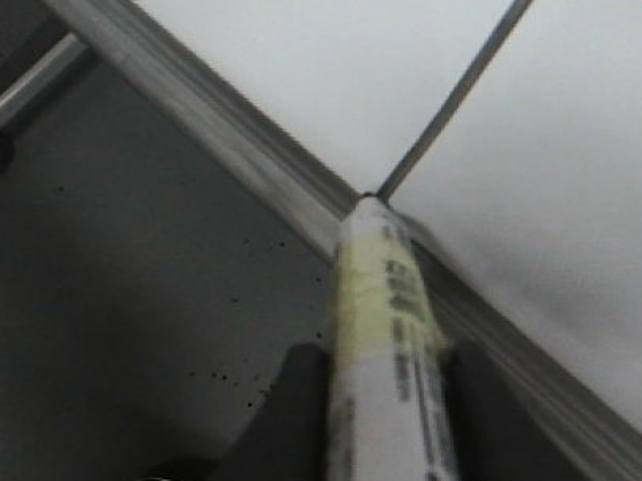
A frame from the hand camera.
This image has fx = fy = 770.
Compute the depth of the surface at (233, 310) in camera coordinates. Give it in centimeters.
About 103.5 cm.
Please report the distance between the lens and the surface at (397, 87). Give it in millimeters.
I'd say 170 mm.
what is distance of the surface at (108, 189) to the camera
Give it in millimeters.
The surface at (108, 189) sits about 1097 mm away.
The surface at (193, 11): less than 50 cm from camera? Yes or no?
Yes.
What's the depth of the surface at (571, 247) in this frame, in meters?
Around 0.155 m.
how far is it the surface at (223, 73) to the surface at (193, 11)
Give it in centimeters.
I'd say 1.8 cm.
